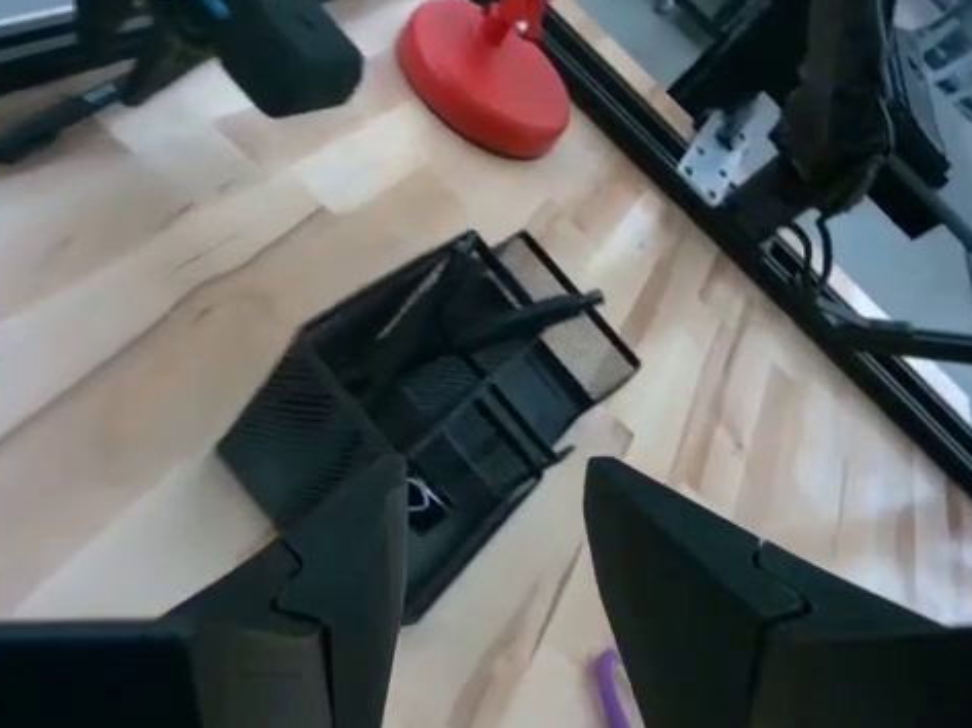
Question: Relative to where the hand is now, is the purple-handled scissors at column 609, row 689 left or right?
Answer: right

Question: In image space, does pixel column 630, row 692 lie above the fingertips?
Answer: no

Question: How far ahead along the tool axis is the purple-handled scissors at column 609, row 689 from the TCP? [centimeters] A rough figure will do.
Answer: 16 cm

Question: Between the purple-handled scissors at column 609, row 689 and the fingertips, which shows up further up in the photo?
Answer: the fingertips

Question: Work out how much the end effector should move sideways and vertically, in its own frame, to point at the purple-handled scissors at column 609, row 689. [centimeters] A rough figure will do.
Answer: right by 7 cm and down by 20 cm

